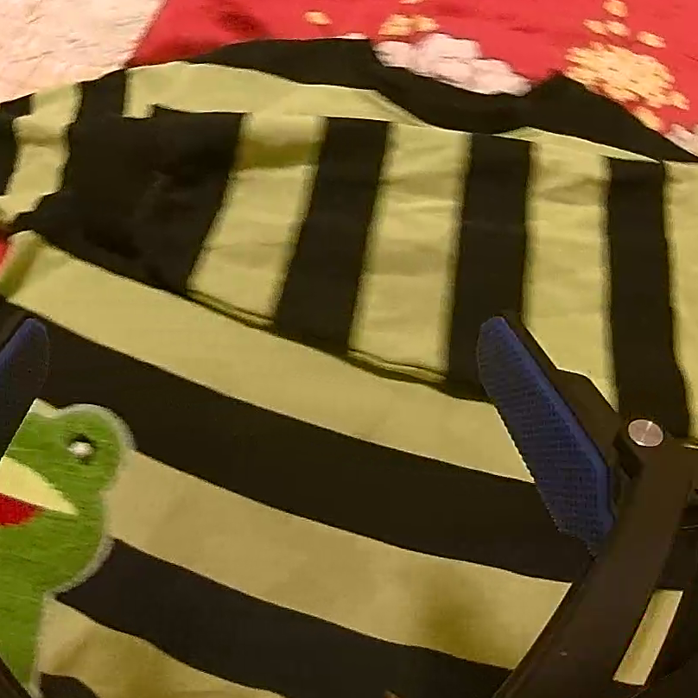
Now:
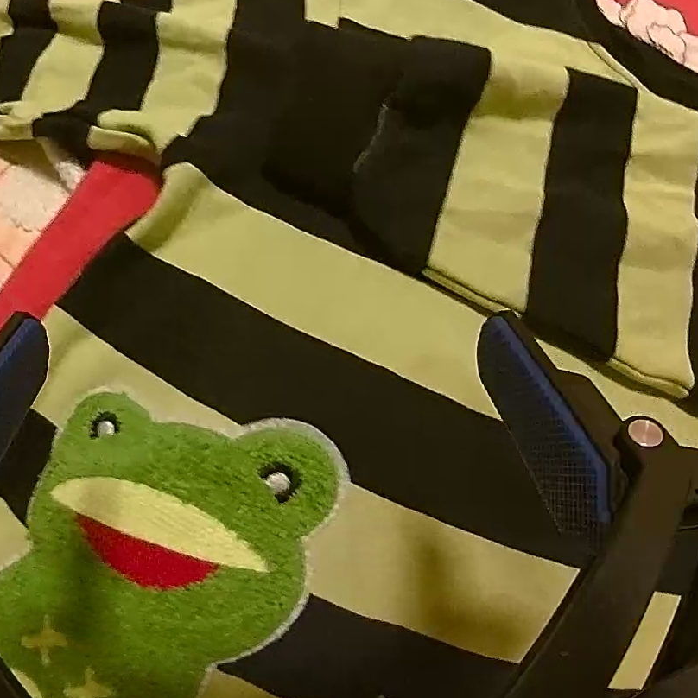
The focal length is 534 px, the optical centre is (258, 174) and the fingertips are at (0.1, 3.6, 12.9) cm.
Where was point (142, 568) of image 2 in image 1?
out of view
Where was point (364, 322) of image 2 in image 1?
[152, 337]
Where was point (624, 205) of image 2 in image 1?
[373, 223]
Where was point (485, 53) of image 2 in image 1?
[240, 118]
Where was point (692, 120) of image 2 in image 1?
[450, 139]
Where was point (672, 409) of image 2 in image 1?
[432, 392]
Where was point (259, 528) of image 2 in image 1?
[68, 481]
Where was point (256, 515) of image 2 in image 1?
[65, 472]
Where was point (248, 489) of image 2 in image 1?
[59, 453]
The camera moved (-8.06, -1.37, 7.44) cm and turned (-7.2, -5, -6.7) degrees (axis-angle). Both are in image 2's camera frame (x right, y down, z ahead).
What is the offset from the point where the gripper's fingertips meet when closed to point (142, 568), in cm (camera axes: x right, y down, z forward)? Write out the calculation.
Same point in image 1: out of view, so can't triangulate
Depth by eye ≈ 13.5 cm
Right of the camera ≈ -3.8 cm
Down from the camera ≈ 12.8 cm
Offset = (right, down, depth) - fingertips = (-3.8, 12.8, 13.5) - (0.1, 3.6, 12.9) = (-3.9, 9.2, 0.6) cm
Would the fingertips close on that exact spot? no
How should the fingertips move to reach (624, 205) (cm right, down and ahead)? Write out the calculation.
Same point in image 1: (373, 223)
Lens distortion: too large to triangulate
Depth by eye ≈ 20.0 cm
Right of the camera ≈ 16.6 cm
Down from the camera ≈ 1.4 cm
Offset = (right, down, depth) - fingertips = (16.6, 1.4, 20.0) - (0.1, 3.6, 12.9) = (16.5, -2.2, 7.1) cm
Would the fingertips close on that exact spot? no
